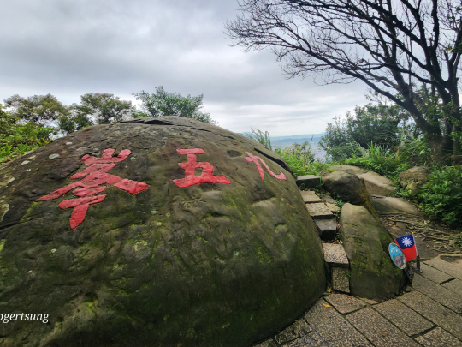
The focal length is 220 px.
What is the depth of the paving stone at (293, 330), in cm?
155.9
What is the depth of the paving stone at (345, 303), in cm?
181.9
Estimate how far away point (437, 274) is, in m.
2.35
